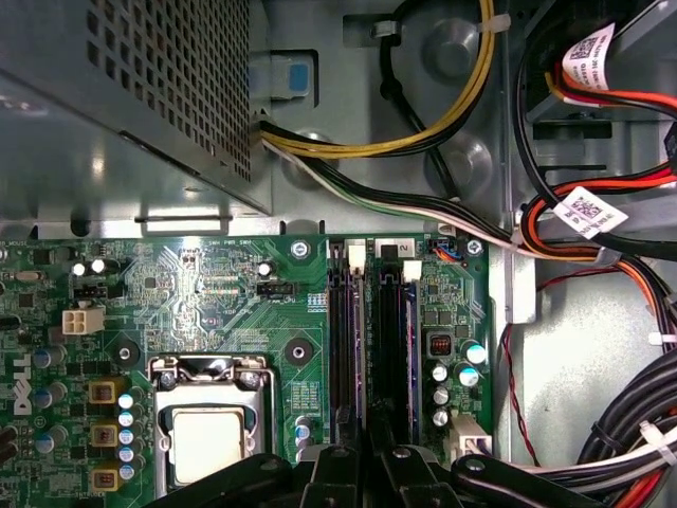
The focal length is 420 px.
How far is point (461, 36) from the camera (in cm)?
18.4
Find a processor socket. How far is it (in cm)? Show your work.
Position in the image: (206, 434)
Edges: (156, 426), (275, 419)
Apparent size = √((275 - 156)² + (426 - 419)²) = 119 px
Real size ≈ 4.9 cm
Distance = focal length · real size / apparent size = 420 · 4.9 / 119 = 17.3 cm
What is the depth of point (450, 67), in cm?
18.5
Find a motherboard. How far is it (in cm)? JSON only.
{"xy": [211, 295], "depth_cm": 17.8}
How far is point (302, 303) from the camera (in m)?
0.177
